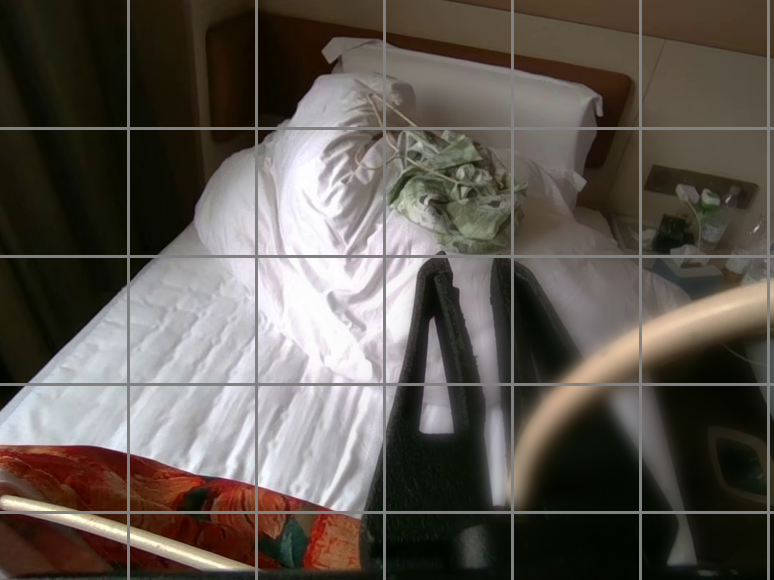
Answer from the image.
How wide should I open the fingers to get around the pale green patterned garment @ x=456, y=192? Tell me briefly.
Approximately 288 mm.
